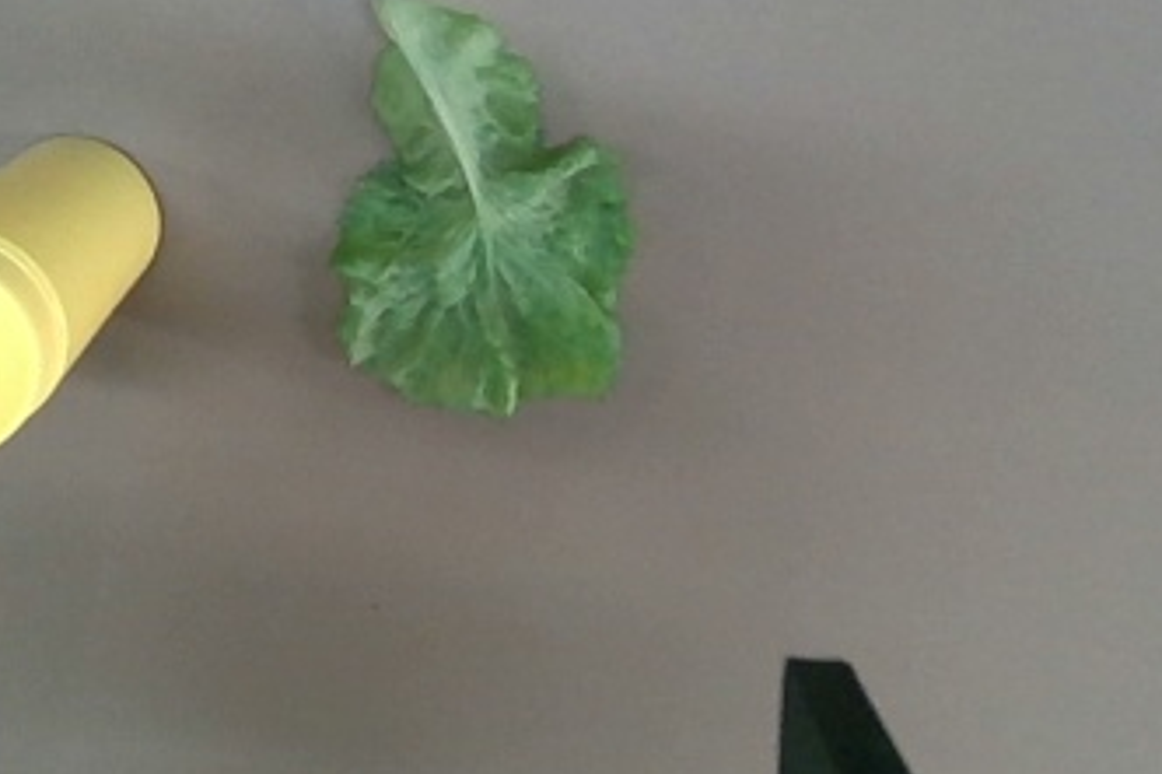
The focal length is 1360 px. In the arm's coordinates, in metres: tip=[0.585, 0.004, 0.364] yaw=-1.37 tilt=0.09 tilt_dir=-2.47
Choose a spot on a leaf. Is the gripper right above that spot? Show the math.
Leaf: pixel (481, 260)
Where the gripper would land: (406, 170)
Gap right in the picture ≈ 0.028 m
Gap up in the picture ≈ -0.034 m
Picture right, in the arm's axes = (cos(yaw), sin(yaw)) = (cos(-1.37), sin(-1.37)) = (0.199, -0.980)
Picture up, in the arm's axes = (-sin(yaw), cos(yaw)) = (0.980, 0.199)
Move = gap right · picture right + gap up · picture up = 0.028 · (0.199, -0.980) + (-0.034) · (0.980, 0.199) = (-0.028, -0.034) m
Target = tip + move = (0.585, 0.004) + (-0.028, -0.034) = (0.557, -0.030) m
Distance to move = √((-0.028)² + (-0.034)²) = 0.044 m
Lined up (within 0.02 m)? 0.044 ≥ 0.02, so no
